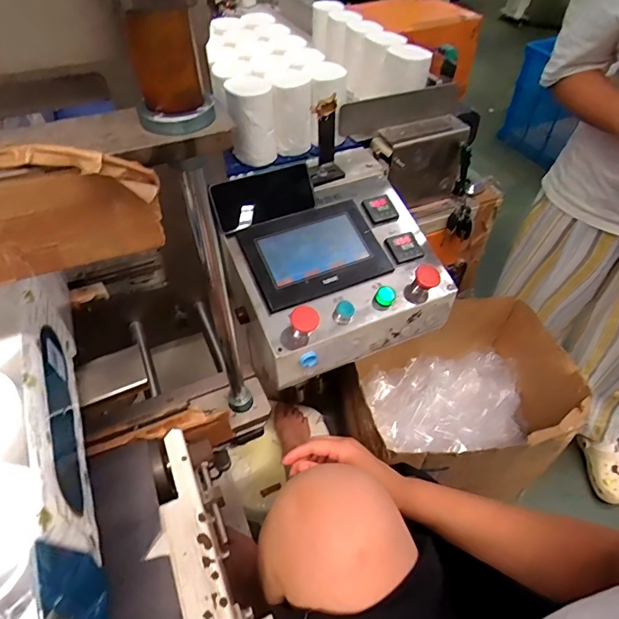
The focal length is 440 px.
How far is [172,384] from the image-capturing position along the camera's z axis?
1.048m

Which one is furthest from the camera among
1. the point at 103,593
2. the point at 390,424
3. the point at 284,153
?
the point at 390,424

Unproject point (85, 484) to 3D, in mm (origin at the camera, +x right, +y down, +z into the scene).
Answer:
(-203, 159, 396)

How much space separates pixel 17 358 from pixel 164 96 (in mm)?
244

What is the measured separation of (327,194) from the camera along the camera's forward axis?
2.409ft

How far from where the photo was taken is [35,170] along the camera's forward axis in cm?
26.8

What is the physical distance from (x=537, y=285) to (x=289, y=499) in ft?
3.674

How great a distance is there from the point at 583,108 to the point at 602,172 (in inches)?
8.35

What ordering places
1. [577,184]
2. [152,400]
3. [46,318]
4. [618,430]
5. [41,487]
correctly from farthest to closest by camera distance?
[618,430] → [577,184] → [152,400] → [46,318] → [41,487]

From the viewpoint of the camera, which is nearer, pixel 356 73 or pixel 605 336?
pixel 356 73

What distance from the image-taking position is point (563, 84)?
951 millimetres

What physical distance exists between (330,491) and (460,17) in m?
1.155

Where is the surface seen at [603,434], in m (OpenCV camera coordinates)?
(0.885, 0.378, 1.315)

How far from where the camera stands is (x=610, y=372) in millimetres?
1192

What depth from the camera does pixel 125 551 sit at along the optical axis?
1.248 feet

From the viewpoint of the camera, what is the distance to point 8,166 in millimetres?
263

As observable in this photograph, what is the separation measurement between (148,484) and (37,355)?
0.158 m

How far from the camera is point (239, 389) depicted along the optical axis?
1.919 ft

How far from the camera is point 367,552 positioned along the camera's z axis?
1.163 feet

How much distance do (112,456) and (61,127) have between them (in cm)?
31.7

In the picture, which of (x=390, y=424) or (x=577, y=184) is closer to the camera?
(x=577, y=184)

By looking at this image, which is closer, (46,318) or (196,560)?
(196,560)

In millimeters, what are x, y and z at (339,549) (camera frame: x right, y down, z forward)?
(25, 195, 354)
